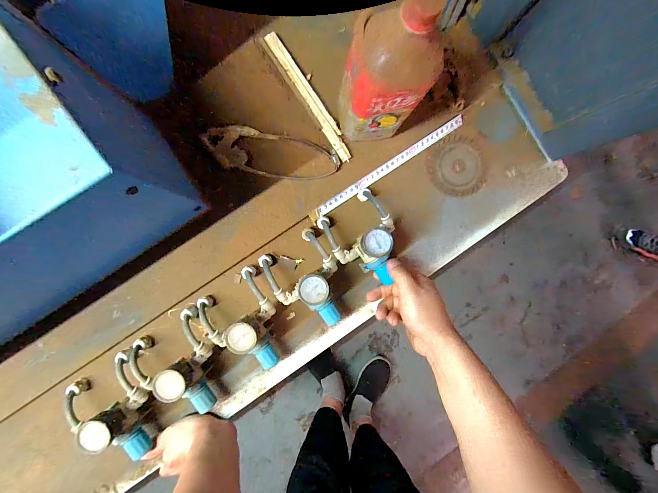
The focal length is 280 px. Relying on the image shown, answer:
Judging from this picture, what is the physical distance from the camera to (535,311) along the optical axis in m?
1.045

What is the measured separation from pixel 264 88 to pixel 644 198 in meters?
1.435

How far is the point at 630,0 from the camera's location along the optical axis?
0.357 metres

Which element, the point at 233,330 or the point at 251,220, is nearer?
the point at 233,330

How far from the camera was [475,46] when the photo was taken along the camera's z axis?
0.437 metres

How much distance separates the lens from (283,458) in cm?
97.6

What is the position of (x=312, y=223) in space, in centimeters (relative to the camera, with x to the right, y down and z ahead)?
(-2.6, -3.7, 44.2)

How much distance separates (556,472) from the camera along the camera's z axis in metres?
0.269

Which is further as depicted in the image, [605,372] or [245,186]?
[605,372]

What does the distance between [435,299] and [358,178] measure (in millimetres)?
214

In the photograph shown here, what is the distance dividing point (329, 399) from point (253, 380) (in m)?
0.523

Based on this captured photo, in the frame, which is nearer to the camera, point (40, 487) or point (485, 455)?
point (485, 455)

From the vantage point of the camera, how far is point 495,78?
1.480 feet

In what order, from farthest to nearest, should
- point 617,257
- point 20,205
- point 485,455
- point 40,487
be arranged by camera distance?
point 617,257
point 40,487
point 485,455
point 20,205

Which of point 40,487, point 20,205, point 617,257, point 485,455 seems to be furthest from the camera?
point 617,257

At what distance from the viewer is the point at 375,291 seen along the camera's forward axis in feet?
1.425

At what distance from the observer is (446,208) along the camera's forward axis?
0.466 meters

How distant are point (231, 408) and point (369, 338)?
664mm

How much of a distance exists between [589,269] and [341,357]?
3.189 ft

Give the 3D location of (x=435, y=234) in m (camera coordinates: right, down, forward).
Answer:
(0.178, -0.021, 0.468)

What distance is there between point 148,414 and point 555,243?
4.174 feet

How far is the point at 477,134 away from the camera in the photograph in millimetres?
466

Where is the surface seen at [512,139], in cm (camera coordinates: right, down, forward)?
(30.6, -17.8, 46.6)
